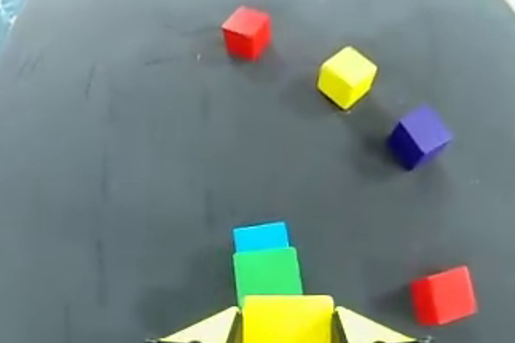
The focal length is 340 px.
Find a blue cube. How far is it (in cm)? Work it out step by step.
Position in the image: (268, 235)
Edges: (235, 240), (287, 233)
Size in pixels = sqrt((287 - 235)^2 + (240 - 233)^2) = 52 px
Real size: about 3.0 cm
Depth = focal length * real size / size in pixels = 340 * 3.0 / 52 = 19.6 cm
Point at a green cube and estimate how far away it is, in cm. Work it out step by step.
Position in the image: (265, 273)
Edges: (236, 280), (298, 272)
Size in pixels = sqrt((298 - 236)^2 + (280 - 272)^2) = 63 px
Real size: about 3.0 cm
Depth = focal length * real size / size in pixels = 340 * 3.0 / 63 = 16.2 cm
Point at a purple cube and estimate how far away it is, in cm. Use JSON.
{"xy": [421, 134], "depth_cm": 21.8}
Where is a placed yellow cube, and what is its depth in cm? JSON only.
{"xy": [287, 329], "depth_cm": 10.6}
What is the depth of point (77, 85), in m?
0.27
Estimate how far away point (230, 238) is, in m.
0.22
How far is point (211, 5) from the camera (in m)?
0.31
